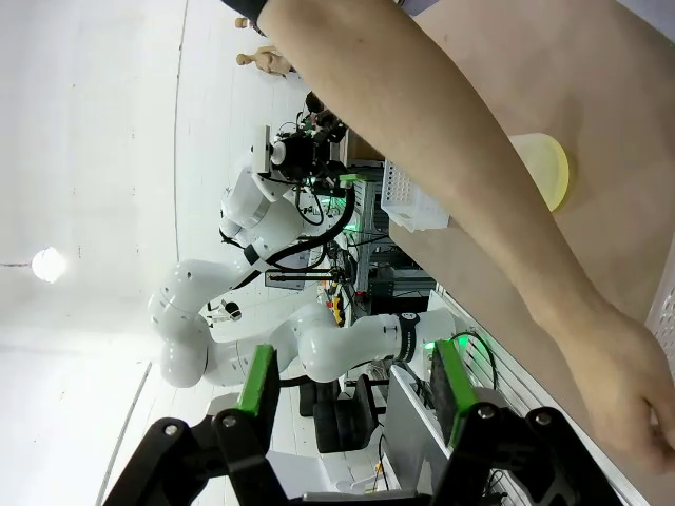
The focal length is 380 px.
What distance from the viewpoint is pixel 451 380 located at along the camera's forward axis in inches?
4.58

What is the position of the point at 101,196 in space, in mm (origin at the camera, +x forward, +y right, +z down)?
(3830, -2786, -736)

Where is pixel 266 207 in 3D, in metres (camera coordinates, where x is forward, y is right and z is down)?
(0.687, -0.135, -0.096)

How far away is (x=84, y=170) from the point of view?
144.50 inches

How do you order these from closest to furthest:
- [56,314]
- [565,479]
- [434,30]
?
[565,479] < [434,30] < [56,314]

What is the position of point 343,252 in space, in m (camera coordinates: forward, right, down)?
(2.172, 0.017, -0.040)

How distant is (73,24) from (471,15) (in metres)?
4.740

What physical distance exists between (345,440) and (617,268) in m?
2.660

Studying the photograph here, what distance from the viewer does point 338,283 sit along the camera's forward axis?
230.9cm

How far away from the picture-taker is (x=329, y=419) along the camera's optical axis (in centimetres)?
277.0

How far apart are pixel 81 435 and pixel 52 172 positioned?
3.014m

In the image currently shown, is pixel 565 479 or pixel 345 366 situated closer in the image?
pixel 565 479

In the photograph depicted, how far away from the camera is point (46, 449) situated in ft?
7.147

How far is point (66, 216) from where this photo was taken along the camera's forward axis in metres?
3.764

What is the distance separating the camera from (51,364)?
327.6 centimetres

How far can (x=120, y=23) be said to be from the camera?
10.585 ft

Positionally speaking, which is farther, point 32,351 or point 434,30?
point 32,351

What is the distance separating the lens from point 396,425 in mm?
1158

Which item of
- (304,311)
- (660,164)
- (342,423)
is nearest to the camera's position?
(660,164)

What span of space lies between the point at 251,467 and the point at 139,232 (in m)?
4.664

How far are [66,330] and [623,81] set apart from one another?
5.200 m

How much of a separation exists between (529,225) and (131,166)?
4507 mm

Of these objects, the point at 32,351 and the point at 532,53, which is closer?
the point at 532,53
